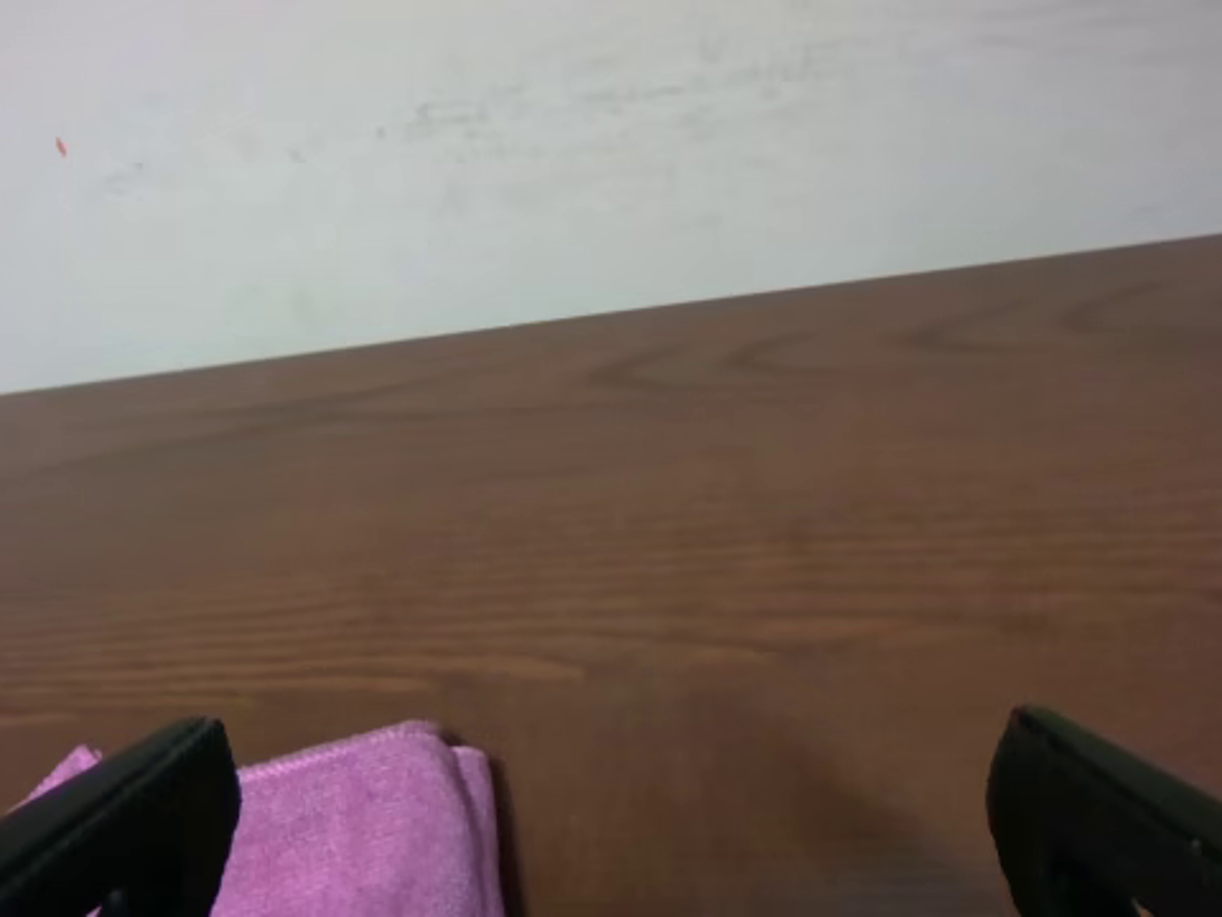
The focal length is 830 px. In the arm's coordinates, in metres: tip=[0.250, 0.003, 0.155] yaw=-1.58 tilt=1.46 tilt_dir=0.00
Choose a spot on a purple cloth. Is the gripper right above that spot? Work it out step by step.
Purple cloth: pixel (367, 811)
Going straight down, the gripper lands: below the picture
Gap right in the picture ≈ -0.085 m
Gap up in the picture ≈ 0.088 m
Picture right, in the arm's axes = (cos(yaw), sin(yaw)) = (cos(-1.58), sin(-1.58)) = (-0.009, -1.000)
Picture up, in the arm's axes = (-sin(yaw), cos(yaw)) = (1.000, -0.009)
Move = gap right * picture right + gap up * picture up = -0.085 * (-0.009, -1.000) + 0.088 * (1.000, -0.009) = (0.089, 0.084) m
New position = tip + move = (0.250, 0.003) + (0.089, 0.084) = (0.339, 0.087) m
Distance to move = sqrt(0.089^2 + 0.084^2) = 0.122 m
Lined up (within 0.02 m)? 0.122 >= 0.02, so no
